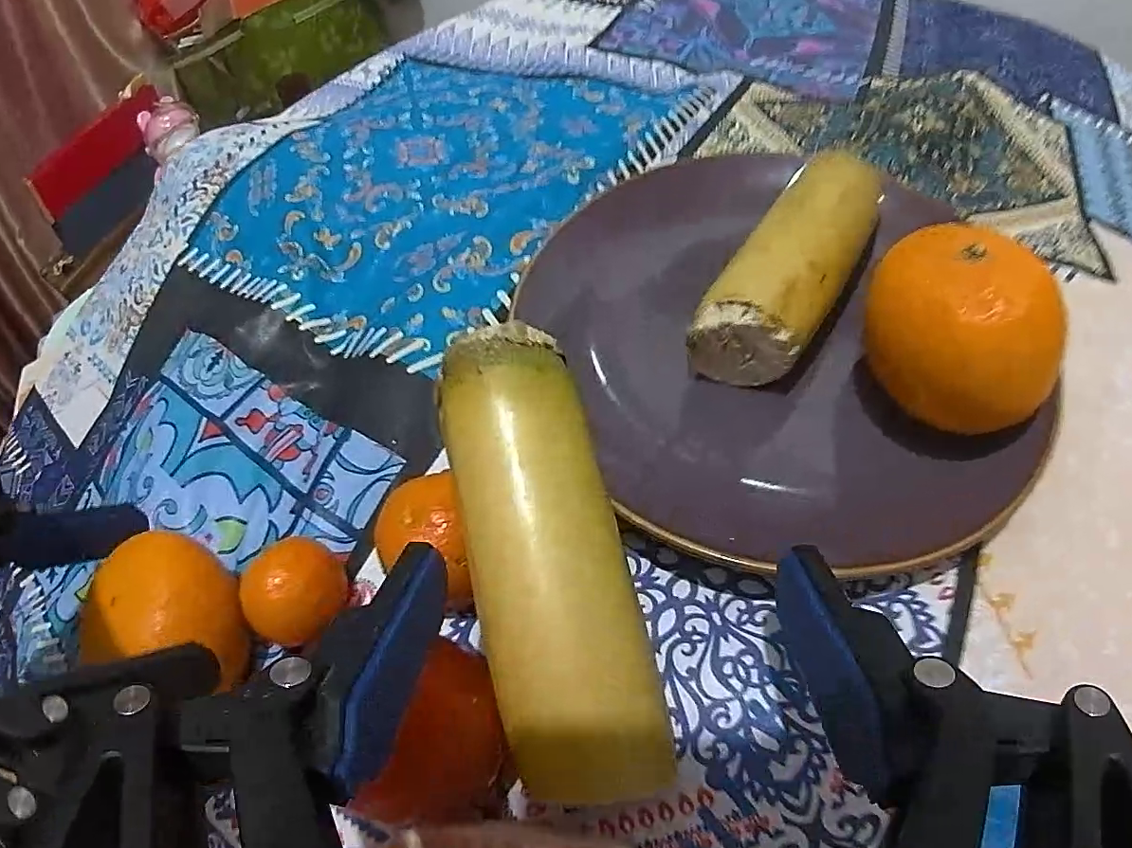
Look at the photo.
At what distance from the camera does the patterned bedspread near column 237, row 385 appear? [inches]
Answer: 8
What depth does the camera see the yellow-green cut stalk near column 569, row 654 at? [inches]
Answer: 4
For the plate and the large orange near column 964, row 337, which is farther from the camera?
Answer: plate
